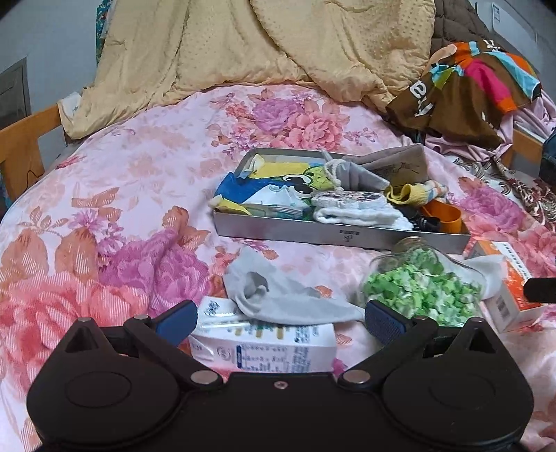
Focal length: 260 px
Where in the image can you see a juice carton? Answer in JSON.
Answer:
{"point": null}
Judge whether the grey sock located at (278, 296) lies more than 3.7 in away from the camera. Answer in JSON.
Answer:
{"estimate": true}
Point to a carton. Answer in JSON.
Answer:
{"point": [264, 344]}
